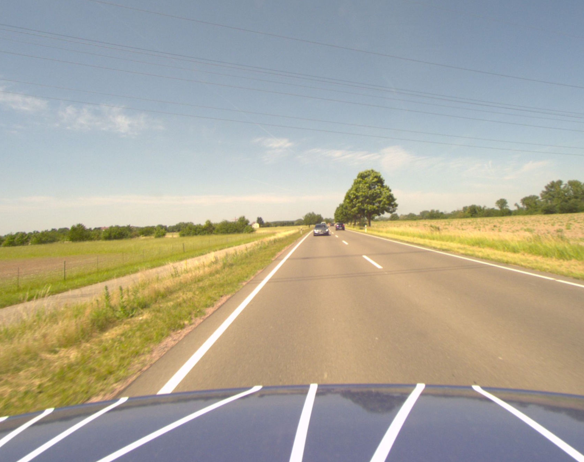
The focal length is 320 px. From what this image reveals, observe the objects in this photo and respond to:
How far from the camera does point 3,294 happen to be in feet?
48.3

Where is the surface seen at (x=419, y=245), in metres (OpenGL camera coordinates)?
(8.03, -0.87, -19.27)

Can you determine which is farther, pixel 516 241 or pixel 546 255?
pixel 516 241

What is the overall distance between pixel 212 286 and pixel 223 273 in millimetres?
2884

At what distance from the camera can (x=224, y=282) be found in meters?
9.88

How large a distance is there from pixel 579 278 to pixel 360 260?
7389mm

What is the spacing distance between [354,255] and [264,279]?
678 centimetres

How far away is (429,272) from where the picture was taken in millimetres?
9702

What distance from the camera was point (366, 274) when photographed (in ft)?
32.2

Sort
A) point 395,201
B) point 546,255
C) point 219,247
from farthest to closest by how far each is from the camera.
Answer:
point 395,201
point 219,247
point 546,255

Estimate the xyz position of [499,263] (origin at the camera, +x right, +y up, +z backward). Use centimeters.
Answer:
(749, -116, -1084)

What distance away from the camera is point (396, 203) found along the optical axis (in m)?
57.4

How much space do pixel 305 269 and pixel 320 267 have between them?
646 millimetres

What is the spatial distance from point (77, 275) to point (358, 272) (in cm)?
1762

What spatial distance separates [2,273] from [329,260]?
2764 cm

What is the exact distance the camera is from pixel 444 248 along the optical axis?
16.2 metres

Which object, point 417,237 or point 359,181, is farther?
point 359,181

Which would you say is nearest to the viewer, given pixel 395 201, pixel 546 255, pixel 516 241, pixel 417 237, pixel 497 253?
pixel 546 255

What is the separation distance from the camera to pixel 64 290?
14.8 meters

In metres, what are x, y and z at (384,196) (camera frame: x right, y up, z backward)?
(16.87, 6.31, -55.71)

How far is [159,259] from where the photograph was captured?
92.0ft

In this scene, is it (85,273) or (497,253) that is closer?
(497,253)

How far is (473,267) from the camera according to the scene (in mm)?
10241
